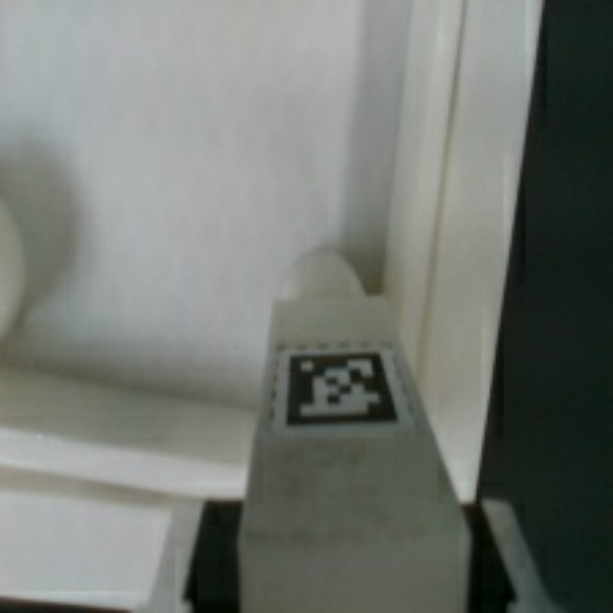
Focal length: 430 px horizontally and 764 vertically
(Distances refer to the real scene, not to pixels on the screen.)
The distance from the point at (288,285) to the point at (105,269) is 2.3 inches.
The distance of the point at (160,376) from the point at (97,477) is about 1.1 inches.
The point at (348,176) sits 5.6 inches from the camera.
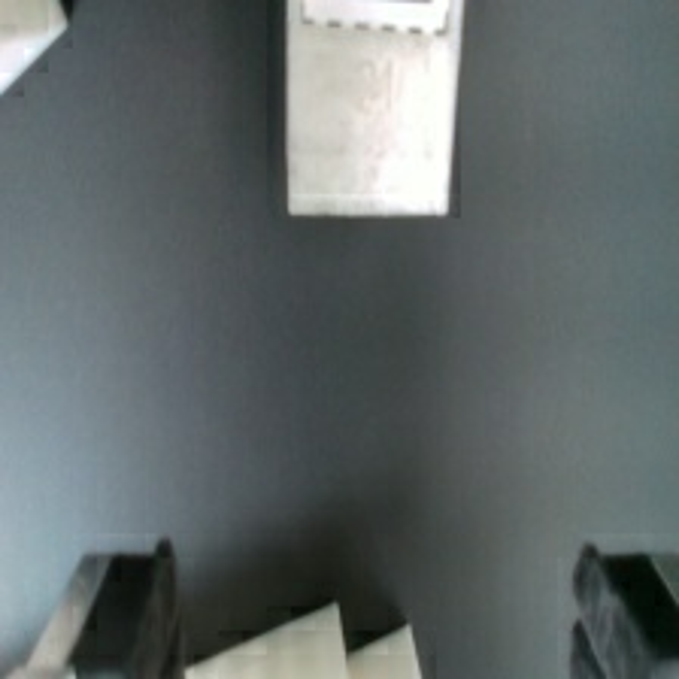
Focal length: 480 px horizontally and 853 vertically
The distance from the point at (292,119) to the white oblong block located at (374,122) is 0.6 inches.
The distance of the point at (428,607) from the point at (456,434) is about 1.3 inches.
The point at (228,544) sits 5.3 inches from the camera.
